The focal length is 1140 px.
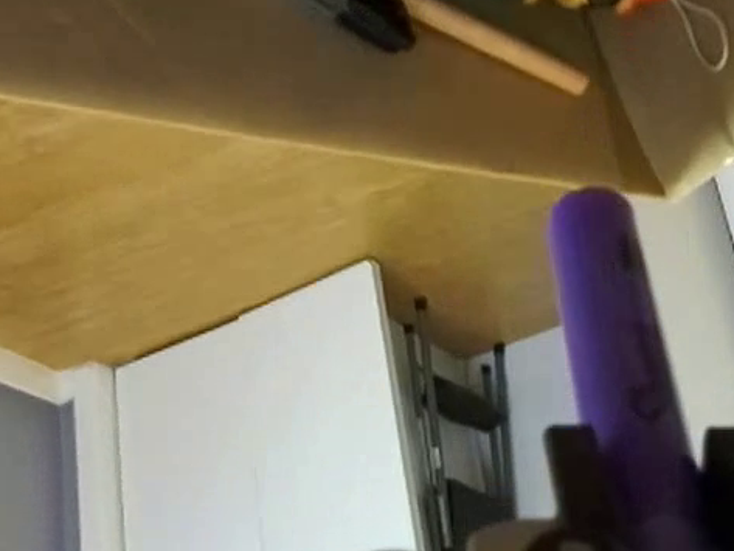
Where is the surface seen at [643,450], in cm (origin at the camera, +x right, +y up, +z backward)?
(3.9, -2.5, -15.7)

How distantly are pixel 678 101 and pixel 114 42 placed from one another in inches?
6.14

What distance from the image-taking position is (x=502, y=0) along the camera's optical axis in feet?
1.070

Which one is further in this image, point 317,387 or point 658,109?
point 317,387

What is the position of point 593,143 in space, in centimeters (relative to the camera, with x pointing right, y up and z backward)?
(6.5, 3.8, -32.7)

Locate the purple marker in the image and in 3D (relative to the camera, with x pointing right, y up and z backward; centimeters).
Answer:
(610, 304), at (3.9, -0.5, -17.9)

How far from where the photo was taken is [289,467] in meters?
2.796

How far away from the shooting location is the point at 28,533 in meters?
2.795

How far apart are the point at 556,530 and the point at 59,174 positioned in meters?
2.284

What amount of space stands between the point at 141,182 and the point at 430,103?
6.995 ft

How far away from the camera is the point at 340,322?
2.886 metres

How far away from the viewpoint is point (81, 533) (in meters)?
2.901

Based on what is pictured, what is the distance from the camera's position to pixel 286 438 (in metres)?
2.833

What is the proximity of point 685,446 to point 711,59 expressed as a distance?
18.2 centimetres

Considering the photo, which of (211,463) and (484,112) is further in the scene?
(211,463)

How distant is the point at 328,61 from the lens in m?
0.293

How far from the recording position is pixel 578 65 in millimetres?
334

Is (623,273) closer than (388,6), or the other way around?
(623,273)
